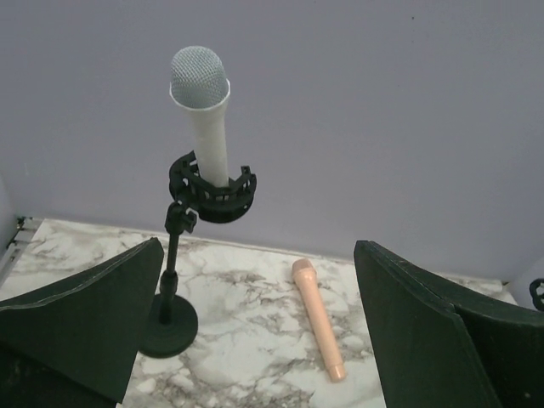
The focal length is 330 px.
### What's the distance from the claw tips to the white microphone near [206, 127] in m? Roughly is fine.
approx. 0.18m

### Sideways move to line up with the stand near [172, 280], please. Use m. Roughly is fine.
0.13m left

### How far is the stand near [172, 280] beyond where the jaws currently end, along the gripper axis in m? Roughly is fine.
approx. 0.13m

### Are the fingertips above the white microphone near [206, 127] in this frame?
no

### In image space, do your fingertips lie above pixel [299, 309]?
yes

